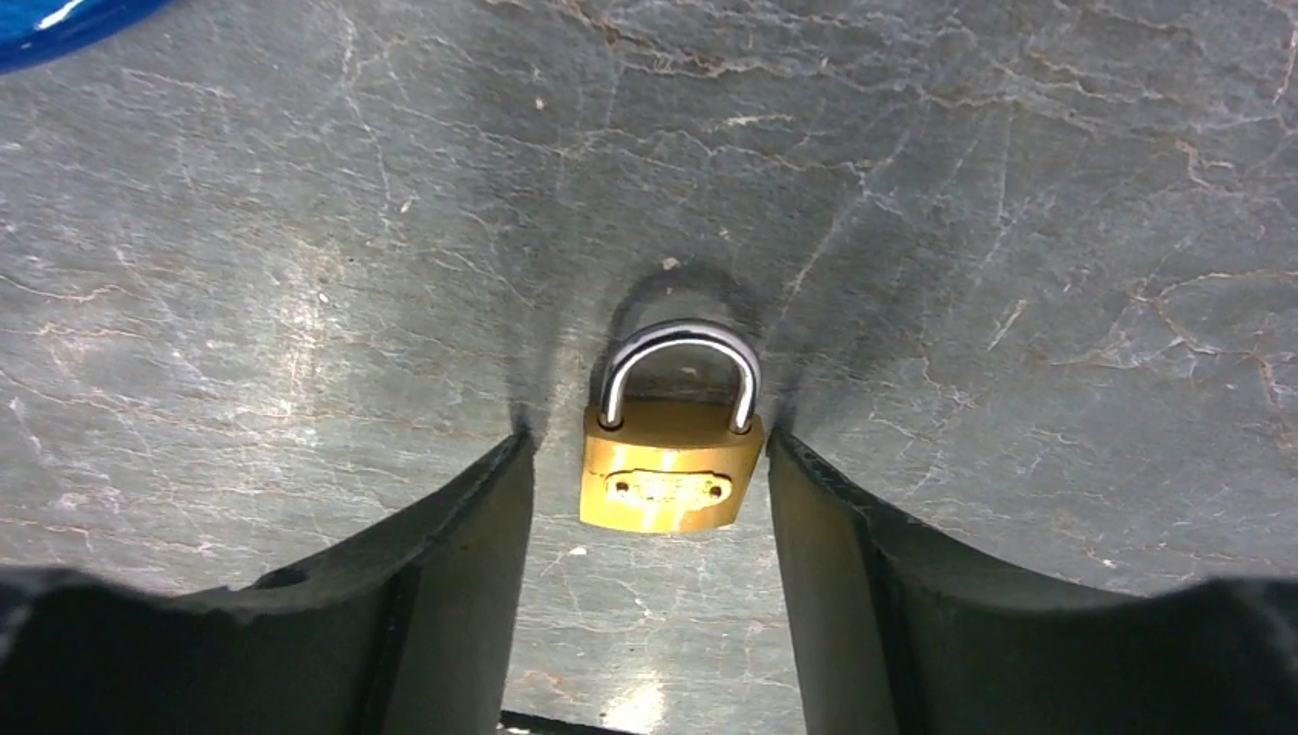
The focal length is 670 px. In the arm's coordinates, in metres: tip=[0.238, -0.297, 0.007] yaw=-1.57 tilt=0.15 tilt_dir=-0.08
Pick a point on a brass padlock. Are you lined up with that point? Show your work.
Brass padlock: at (674, 450)
Spot straight below the gripper: (650, 451)
Error right in the picture ≈ 0.004 m
Error up in the picture ≈ 0.013 m
Picture right, in the arm's axes = (cos(yaw), sin(yaw)) = (cos(-1.57), sin(-1.57)) = (0.001, -1.000)
Picture up, in the arm's axes = (-sin(yaw), cos(yaw)) = (1.000, 0.001)
Move = error right × picture right + error up × picture up = 0.004 × (0.001, -1.000) + 0.013 × (1.000, 0.001) = (0.013, -0.004) m
Goal = tip + move = (0.238, -0.297) + (0.013, -0.004) = (0.251, -0.301) m
Distance to move = √(0.013² + (-0.004)²) = 0.014 m
Lined up (within 0.02 m)? 0.014 < 0.02, so yes
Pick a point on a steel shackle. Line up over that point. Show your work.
Steel shackle: at (674, 333)
Spot straight below the gripper: (650, 451)
Error right in the picture ≈ 0.004 m
Error up in the picture ≈ 0.037 m
Picture right, in the arm's axes = (cos(yaw), sin(yaw)) = (cos(-1.57), sin(-1.57)) = (0.001, -1.000)
Picture up, in the arm's axes = (-sin(yaw), cos(yaw)) = (1.000, 0.001)
Move = error right × picture right + error up × picture up = 0.004 × (0.001, -1.000) + 0.037 × (1.000, 0.001) = (0.037, -0.004) m
Goal = tip + move = (0.238, -0.297) + (0.037, -0.004) = (0.275, -0.301) m
Distance to move = √(0.037² + (-0.004)²) = 0.037 m
Lined up before moving (within 0.02 m)? 0.037 ≥ 0.02, so no
